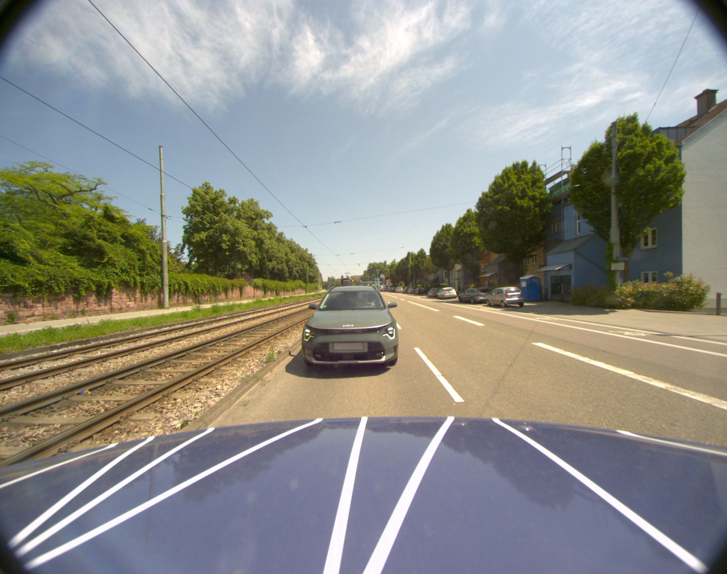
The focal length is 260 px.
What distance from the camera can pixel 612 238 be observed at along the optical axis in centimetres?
1479

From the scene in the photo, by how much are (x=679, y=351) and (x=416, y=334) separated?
6.36 meters

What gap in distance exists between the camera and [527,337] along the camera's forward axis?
7.87m

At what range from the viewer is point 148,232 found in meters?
30.0

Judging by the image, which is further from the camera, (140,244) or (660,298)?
(140,244)

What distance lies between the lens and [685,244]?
14481 millimetres

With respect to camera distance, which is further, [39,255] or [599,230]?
[599,230]

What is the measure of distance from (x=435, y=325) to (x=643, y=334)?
22.4 feet

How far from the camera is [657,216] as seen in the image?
13595mm

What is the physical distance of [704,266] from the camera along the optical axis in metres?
14.5

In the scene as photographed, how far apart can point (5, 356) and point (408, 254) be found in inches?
2886

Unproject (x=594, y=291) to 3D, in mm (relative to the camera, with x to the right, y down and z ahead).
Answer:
(14335, 84, 15918)

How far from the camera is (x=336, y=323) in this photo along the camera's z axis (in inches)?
189

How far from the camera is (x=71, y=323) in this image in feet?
38.7

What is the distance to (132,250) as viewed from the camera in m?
16.3

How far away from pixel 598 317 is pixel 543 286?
1069 cm

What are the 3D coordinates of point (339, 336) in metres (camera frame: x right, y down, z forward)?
(-0.43, 0.78, 4.26)

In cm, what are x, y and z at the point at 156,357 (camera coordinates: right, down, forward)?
(-552, 180, 677)

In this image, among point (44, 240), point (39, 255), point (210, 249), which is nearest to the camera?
point (39, 255)

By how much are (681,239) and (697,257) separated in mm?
1348

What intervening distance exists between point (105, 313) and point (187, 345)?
10.9 metres

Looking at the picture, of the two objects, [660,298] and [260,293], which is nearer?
[660,298]

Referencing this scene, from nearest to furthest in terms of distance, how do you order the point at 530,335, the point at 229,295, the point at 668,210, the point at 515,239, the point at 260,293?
the point at 530,335, the point at 668,210, the point at 515,239, the point at 229,295, the point at 260,293
